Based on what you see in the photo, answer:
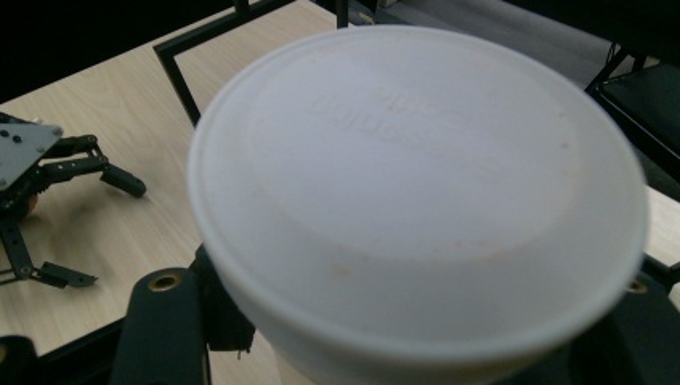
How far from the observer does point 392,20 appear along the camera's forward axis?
1.828 metres

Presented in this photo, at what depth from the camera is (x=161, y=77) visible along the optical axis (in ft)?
1.527

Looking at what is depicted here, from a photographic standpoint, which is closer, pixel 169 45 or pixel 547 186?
pixel 547 186

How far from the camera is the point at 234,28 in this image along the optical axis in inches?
11.64

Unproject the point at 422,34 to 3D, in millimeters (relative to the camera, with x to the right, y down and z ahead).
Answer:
(24, -45, 99)

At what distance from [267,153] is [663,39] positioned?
0.730 ft

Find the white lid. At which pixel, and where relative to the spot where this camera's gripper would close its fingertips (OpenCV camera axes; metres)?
(416, 199), offset (0.006, -0.005, -0.044)

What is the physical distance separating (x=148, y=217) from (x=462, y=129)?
1.097 feet

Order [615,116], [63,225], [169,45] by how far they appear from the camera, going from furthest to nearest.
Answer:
[615,116]
[63,225]
[169,45]

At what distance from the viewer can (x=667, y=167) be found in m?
0.703

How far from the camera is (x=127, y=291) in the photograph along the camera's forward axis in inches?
11.48

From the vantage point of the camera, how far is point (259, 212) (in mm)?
66

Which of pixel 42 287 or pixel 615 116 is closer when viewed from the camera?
pixel 42 287

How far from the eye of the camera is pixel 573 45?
1.580 meters

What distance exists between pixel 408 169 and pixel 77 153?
0.358 meters

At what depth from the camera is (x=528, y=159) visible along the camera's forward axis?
74mm

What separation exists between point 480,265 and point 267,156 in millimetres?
47

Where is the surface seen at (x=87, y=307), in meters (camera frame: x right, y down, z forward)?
(-0.207, 0.094, 0.284)
